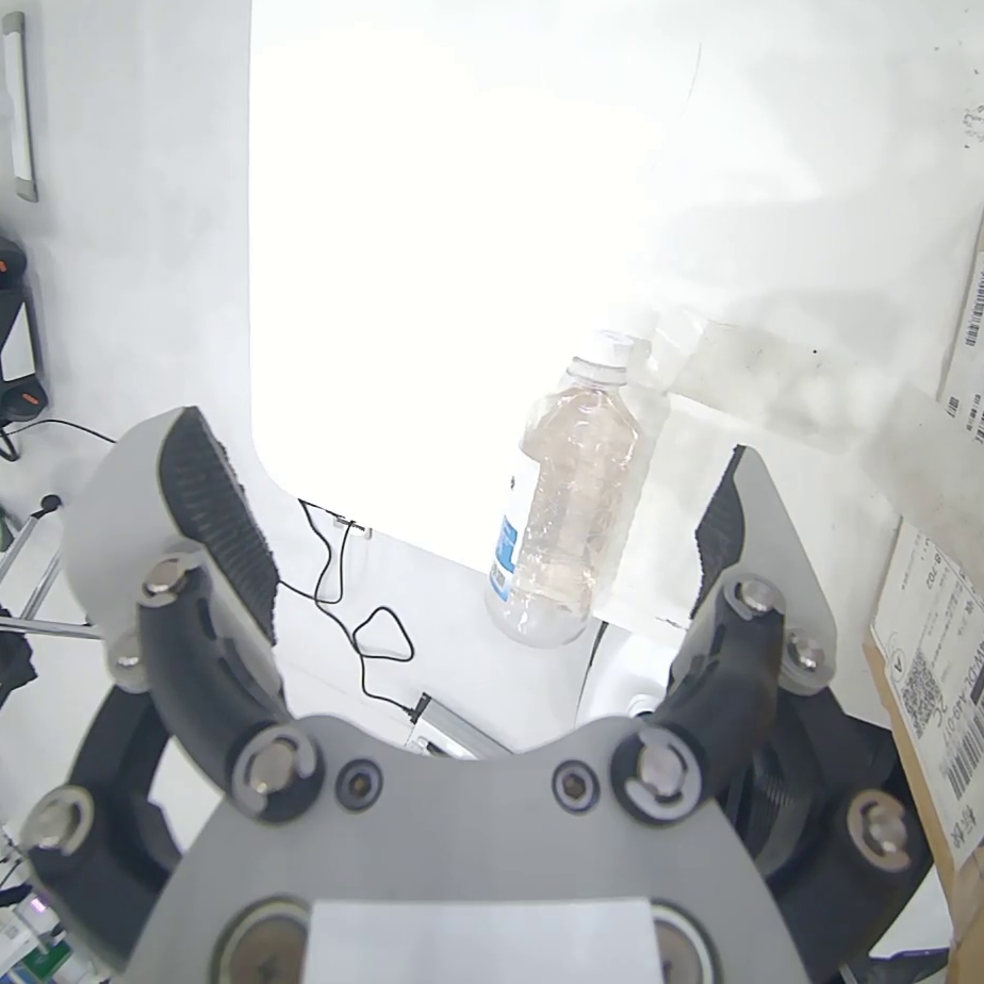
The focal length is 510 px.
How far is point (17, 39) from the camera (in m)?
1.214
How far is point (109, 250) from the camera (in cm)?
130.0
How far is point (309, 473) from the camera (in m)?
0.410
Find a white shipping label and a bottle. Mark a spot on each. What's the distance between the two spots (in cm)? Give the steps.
White shipping label: at (976, 712), depth ≈ 14.6 cm
Bottle: at (569, 481), depth ≈ 27.2 cm
Offset across the image ≈ 12.3 cm
Depth offset = 27.2 - 14.6 = 12.6 cm
Straight-line distance = √(offset across the image² + depth offset²) = √(12.3² + 12.6²) = 17.6 cm
